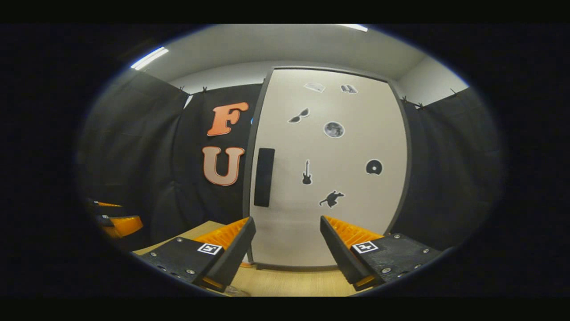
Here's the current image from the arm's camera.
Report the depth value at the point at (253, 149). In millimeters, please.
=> approximately 278 mm
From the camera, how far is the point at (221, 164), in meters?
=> approximately 0.829 m
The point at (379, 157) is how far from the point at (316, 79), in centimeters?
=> approximately 27.1 cm
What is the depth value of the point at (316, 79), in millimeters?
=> approximately 257 mm
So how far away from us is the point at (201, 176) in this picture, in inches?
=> approximately 33.0 in
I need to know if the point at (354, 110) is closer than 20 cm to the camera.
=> no
